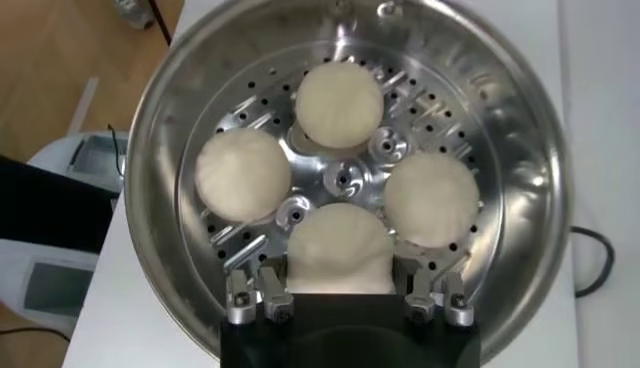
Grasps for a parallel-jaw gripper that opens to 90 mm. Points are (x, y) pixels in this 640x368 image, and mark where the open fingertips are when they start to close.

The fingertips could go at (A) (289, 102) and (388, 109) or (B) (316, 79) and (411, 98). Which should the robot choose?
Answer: A

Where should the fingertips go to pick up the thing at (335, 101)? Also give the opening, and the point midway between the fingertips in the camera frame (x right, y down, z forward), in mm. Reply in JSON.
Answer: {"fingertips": [[288, 104], [389, 116]], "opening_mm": 90, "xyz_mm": [13, -69, 294]}

